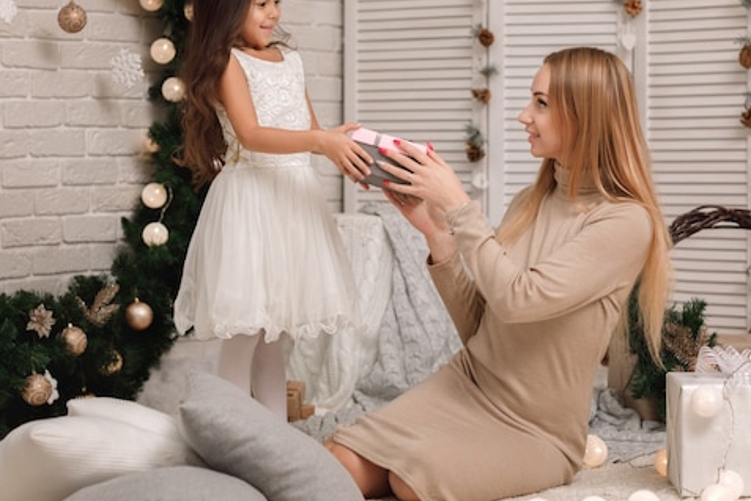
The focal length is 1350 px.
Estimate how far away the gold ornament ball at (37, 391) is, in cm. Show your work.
Endpoints: (37, 372), (37, 406)
Actual size ≈ 8.8 cm
Size in pixels = 406 - 372 = 34 px
Depth = focal length · actual size / size in pixels = 1350 · 8.8 / 34 = 349.4 cm
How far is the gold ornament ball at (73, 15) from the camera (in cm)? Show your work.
Endpoints: (72, 0), (72, 34)
Actual size ≈ 9.5 cm
Size in pixels = 34 - 0 = 34 px
Depth = focal length · actual size / size in pixels = 1350 · 9.5 / 34 = 377.2 cm
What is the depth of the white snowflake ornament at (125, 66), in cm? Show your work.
Endpoints: (126, 48), (126, 88)
Actual size ≈ 11.8 cm
Size in pixels = 88 - 48 = 40 px
Depth = focal length · actual size / size in pixels = 1350 · 11.8 / 40 = 398.3 cm
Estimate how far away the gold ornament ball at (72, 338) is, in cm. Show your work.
Endpoints: (73, 325), (73, 355)
Actual size ≈ 8.4 cm
Size in pixels = 355 - 325 = 30 px
Depth = focal length · actual size / size in pixels = 1350 · 8.4 / 30 = 378.0 cm
